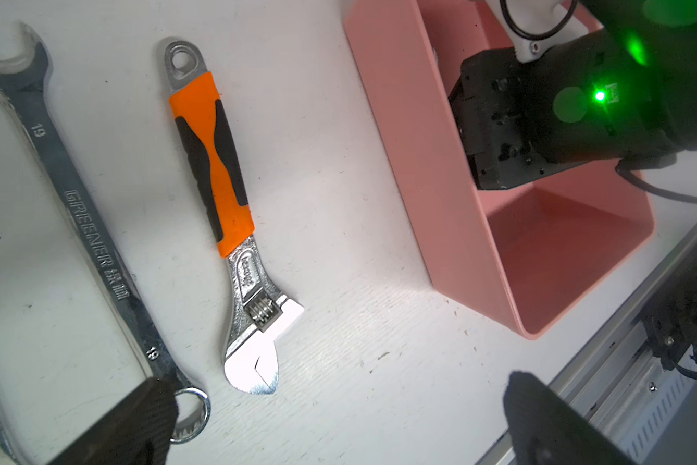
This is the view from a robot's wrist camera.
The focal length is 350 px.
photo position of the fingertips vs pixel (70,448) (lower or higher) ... higher
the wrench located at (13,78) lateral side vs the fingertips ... left
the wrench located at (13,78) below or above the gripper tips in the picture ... above
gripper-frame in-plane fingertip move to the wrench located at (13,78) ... left by 16.6 centimeters / up by 5.7 centimeters
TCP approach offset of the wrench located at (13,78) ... 12.0 centimeters
